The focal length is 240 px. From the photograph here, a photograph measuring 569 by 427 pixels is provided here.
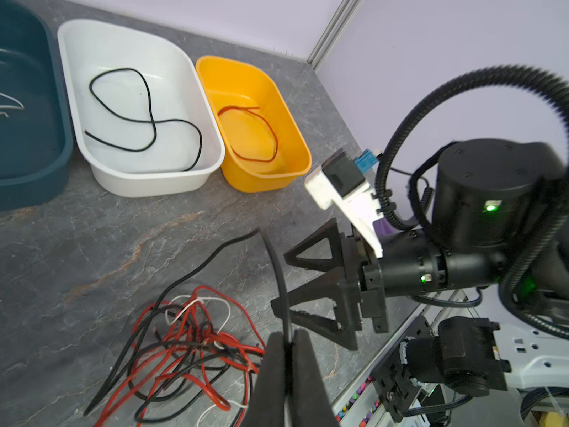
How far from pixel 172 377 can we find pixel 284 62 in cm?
71.8

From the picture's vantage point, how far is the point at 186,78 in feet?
1.29

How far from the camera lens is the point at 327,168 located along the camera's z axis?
0.655 feet

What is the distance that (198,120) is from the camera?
0.38 meters

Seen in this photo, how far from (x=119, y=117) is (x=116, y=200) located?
0.407 feet

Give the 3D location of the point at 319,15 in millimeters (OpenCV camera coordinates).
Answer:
(101, -535, 687)

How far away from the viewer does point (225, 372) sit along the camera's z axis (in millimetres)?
283

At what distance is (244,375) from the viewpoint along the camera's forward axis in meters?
0.29

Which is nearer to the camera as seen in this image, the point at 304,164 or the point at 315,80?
the point at 304,164

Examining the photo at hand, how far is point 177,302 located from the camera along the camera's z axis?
0.29m

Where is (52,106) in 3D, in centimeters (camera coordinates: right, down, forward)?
(-29.6, -12.8, 30.3)

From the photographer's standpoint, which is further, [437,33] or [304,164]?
[437,33]

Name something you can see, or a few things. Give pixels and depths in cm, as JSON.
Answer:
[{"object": "grey marbled table", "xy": [48, 240], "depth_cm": 25.2}]

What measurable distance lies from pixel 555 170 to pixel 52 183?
40.9 cm

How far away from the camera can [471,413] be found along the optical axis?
1.490 feet

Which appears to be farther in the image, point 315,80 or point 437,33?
point 315,80

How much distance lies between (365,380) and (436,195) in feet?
1.04

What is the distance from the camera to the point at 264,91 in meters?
0.50
